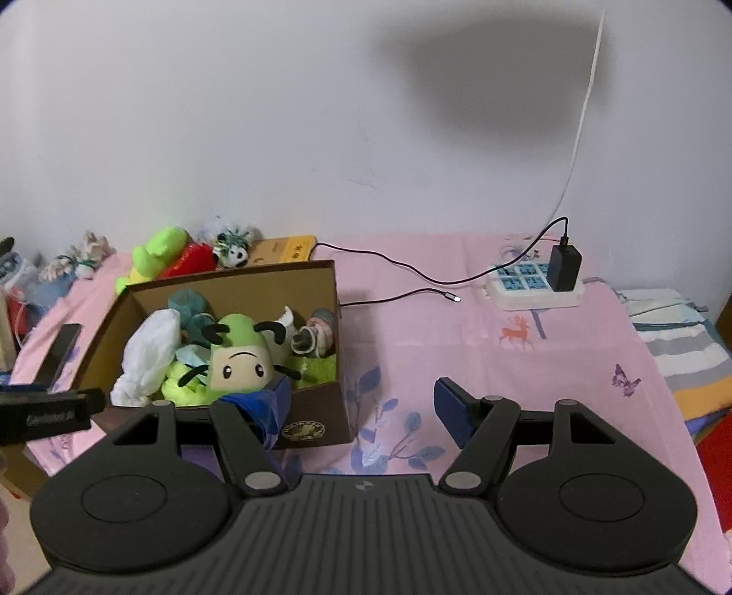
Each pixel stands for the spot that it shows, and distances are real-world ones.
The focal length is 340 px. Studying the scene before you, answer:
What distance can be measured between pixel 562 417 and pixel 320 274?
397 millimetres

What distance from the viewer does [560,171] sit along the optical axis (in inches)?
22.92

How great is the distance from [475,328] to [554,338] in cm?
12.6

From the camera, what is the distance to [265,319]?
19.20 inches

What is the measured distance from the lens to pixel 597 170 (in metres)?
0.569

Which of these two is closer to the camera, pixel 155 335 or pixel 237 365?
pixel 237 365

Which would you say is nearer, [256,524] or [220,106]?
[256,524]

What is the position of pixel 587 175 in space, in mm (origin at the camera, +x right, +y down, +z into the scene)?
(474, -261, 578)

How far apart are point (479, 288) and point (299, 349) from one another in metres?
0.319

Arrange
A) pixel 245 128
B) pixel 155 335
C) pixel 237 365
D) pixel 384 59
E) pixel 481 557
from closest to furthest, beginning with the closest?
1. pixel 481 557
2. pixel 237 365
3. pixel 155 335
4. pixel 384 59
5. pixel 245 128

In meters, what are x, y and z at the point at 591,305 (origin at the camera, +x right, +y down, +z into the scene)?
(0.395, 0.014, 0.500)

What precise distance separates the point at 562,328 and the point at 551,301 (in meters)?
0.050

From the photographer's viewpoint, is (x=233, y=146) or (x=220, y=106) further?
(x=233, y=146)

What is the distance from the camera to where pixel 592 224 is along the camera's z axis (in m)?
0.650

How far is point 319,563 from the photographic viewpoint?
37 mm

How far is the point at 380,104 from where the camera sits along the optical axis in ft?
1.727

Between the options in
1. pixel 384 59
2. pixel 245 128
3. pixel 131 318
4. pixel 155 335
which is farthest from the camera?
pixel 245 128

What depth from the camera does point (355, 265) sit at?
63.1 cm

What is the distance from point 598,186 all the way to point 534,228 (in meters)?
0.190

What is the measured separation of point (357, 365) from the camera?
44.3 centimetres

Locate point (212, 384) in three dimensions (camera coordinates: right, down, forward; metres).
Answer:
(-0.148, 0.085, 0.302)

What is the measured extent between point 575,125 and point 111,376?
0.890m

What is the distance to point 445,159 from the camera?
0.587 m
